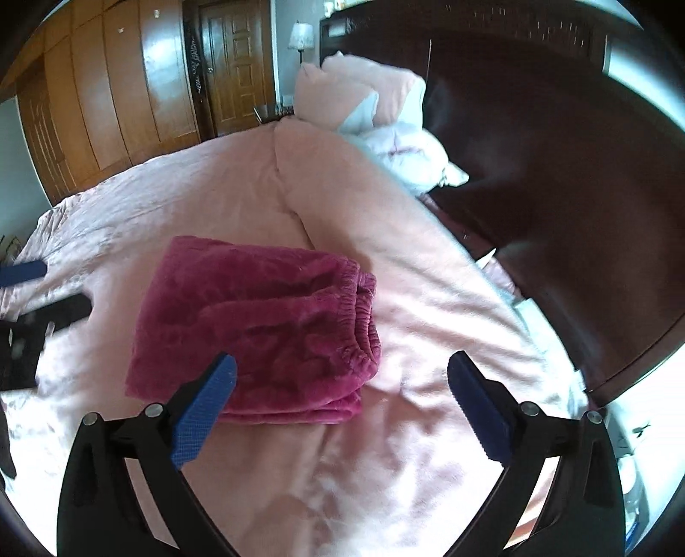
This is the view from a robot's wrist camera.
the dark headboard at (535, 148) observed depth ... 35.5 cm
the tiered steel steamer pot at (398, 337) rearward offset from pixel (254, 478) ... Tiered steel steamer pot not visible
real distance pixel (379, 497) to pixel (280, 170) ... 79.0 cm
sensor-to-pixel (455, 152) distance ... 57.2 cm
